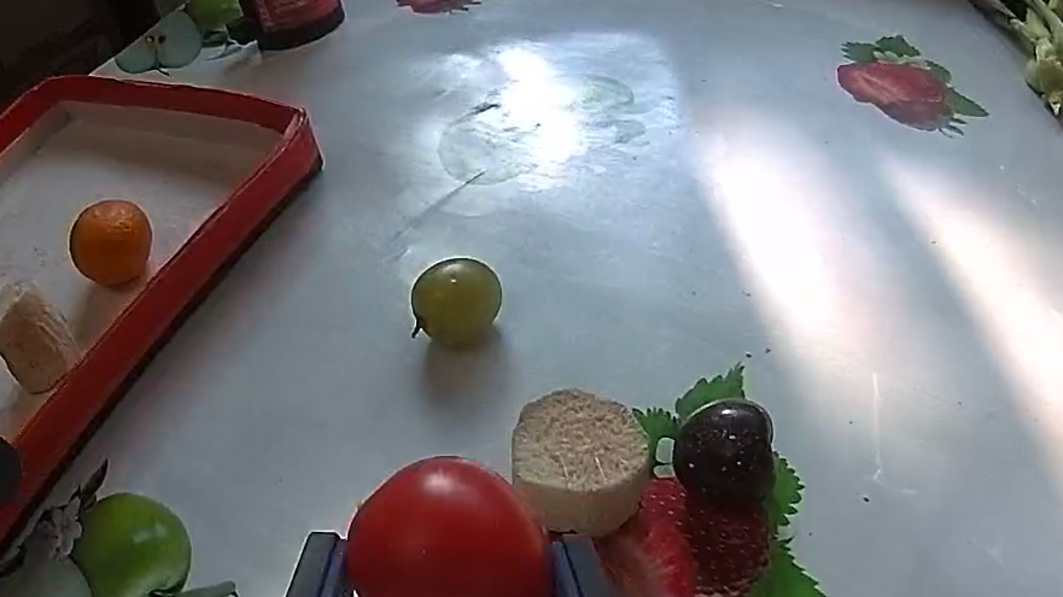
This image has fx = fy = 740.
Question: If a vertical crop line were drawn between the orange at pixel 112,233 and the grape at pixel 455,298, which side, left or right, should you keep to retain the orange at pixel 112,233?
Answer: left

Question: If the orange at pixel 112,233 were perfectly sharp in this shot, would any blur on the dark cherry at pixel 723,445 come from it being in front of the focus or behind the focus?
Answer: in front of the focus

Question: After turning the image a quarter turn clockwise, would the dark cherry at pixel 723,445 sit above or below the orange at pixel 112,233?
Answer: below

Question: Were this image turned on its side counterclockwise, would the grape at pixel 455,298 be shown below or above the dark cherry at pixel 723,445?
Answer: below

